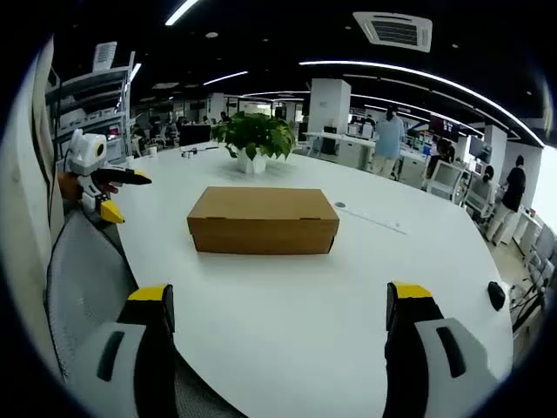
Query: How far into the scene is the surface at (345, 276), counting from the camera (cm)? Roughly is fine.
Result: About 32 centimeters
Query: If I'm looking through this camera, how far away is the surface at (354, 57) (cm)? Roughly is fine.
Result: About 281 centimeters
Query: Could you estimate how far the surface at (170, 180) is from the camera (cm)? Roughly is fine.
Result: About 75 centimeters
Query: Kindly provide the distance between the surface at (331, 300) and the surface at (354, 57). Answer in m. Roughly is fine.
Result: About 4.54 meters
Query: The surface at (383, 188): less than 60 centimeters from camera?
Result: No
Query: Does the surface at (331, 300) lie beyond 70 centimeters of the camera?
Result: No
